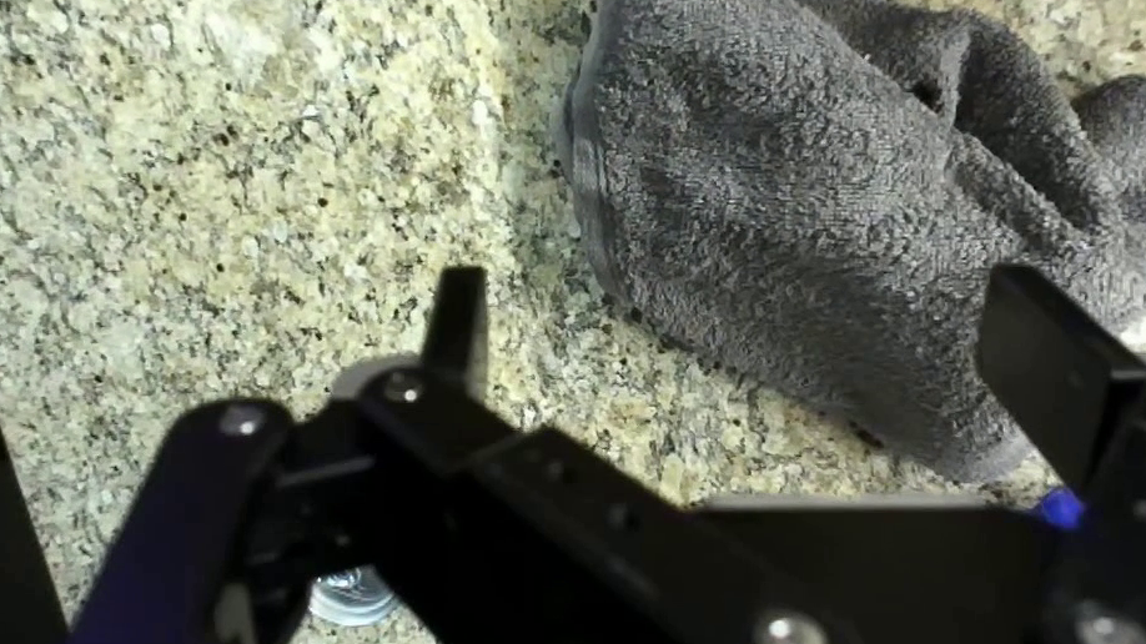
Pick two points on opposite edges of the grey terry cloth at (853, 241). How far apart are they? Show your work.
True size ≈ 18.8 cm
Edges: (789, 394), (952, 11)
Size in pixels = √((952 - 789)² + (394 - 11)²) = 416 px
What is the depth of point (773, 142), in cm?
34.6
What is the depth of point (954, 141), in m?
0.334
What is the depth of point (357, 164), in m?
0.469
